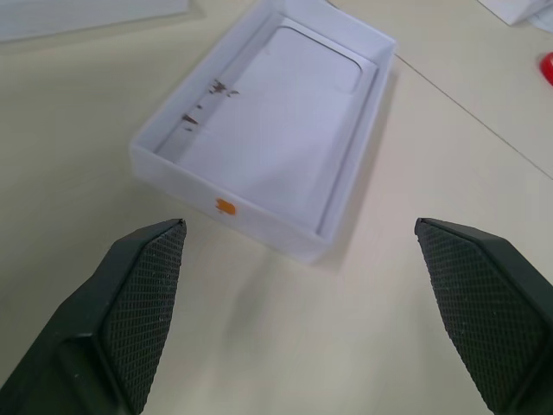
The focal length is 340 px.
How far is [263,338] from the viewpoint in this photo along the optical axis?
155 millimetres

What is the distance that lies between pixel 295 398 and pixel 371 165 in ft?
0.50

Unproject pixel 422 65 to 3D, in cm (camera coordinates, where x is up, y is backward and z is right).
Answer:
(13.6, -32.4, 14.4)

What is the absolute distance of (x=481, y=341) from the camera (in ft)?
0.23

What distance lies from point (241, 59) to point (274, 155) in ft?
0.28

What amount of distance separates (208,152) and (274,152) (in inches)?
1.62

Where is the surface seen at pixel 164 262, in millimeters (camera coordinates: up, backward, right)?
(-14, -85, -27)

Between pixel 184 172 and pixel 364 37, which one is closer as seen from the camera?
pixel 184 172

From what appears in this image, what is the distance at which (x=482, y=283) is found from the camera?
7.1 centimetres

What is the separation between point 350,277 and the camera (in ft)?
0.61

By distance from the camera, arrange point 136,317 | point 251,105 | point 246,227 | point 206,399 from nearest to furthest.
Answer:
point 136,317 < point 206,399 < point 246,227 < point 251,105

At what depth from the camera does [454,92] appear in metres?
0.32

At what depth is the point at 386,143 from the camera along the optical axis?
9.87 inches

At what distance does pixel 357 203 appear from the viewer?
0.700ft

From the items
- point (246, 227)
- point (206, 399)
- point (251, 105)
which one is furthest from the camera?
point (251, 105)

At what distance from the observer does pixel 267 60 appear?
0.25 m

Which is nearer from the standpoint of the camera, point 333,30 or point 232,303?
point 232,303

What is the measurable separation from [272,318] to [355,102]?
0.18m

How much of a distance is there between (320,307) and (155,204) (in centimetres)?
9.8

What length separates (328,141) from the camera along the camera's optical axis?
9.05 inches

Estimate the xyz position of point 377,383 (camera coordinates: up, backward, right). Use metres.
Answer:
(-0.081, -0.154, 0.048)

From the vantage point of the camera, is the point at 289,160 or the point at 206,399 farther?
the point at 289,160

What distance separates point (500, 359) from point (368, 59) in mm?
277
